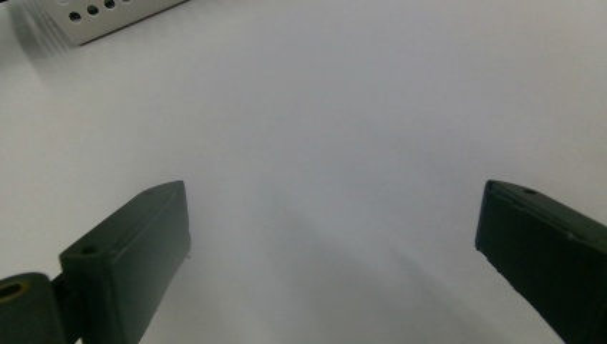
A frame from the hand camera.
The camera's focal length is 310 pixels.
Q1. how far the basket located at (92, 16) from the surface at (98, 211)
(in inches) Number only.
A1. 7.7

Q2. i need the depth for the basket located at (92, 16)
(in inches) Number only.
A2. 10.4

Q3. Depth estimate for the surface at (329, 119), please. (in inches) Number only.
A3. 7.4

